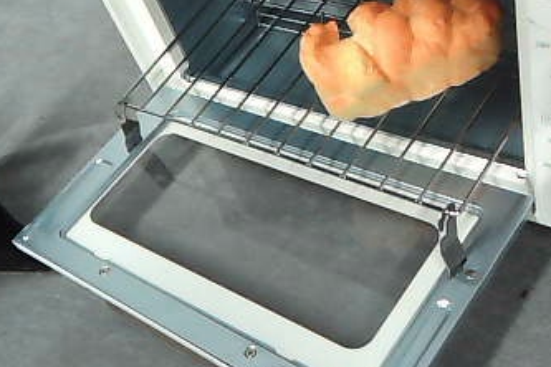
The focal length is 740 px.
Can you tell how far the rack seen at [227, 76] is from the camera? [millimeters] 547 millimeters
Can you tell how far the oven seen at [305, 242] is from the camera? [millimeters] 483 millimeters
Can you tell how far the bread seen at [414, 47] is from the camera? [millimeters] 384 millimeters
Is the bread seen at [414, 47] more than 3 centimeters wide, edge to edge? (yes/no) Yes
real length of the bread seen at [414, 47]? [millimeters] 100 millimeters
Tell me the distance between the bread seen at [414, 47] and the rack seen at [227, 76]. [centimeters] 19.1 centimeters
